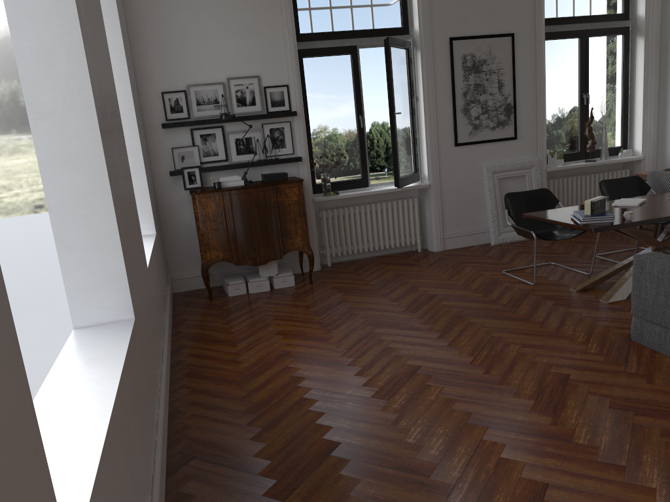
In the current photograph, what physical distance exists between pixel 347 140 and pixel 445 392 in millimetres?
4369

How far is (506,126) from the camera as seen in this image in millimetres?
7563

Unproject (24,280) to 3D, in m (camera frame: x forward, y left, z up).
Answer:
(10.45, 5.59, -0.30)

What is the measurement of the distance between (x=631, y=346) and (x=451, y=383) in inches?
55.2

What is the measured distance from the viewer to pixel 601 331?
177 inches

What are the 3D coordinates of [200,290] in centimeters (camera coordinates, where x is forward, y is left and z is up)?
(690, 160, -32)

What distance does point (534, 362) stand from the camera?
13.3ft

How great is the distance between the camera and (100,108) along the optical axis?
9.62 ft

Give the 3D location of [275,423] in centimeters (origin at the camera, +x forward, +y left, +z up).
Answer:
(357, 36, -99)

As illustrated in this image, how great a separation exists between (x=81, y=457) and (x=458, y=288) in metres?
4.73

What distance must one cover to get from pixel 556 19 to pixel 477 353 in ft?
18.2

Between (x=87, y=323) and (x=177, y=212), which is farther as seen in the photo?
(x=177, y=212)

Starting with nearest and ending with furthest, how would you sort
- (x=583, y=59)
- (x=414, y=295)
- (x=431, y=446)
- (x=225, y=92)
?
(x=431, y=446) → (x=414, y=295) → (x=225, y=92) → (x=583, y=59)

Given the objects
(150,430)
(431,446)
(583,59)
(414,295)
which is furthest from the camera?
(583,59)

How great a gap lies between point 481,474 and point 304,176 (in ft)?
15.6

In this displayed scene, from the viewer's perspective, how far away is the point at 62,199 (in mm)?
2790

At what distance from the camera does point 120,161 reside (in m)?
3.47

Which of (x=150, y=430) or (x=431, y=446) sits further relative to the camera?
(x=431, y=446)

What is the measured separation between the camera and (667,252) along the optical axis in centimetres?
543

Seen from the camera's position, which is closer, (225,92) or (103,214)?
(103,214)

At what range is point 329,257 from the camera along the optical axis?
7440 millimetres

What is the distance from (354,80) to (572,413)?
5.11 m

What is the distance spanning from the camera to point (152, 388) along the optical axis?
327 cm
